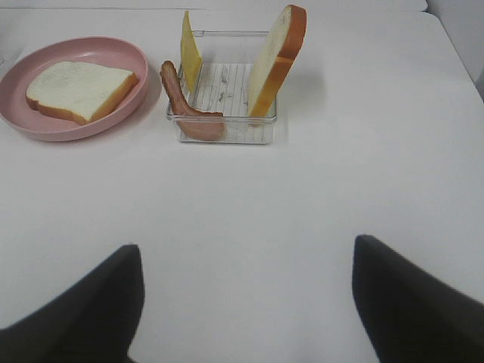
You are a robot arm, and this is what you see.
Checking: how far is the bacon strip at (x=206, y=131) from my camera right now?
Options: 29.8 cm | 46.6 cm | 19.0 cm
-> 46.6 cm
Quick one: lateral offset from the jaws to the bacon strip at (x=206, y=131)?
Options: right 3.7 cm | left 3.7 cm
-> left 3.7 cm
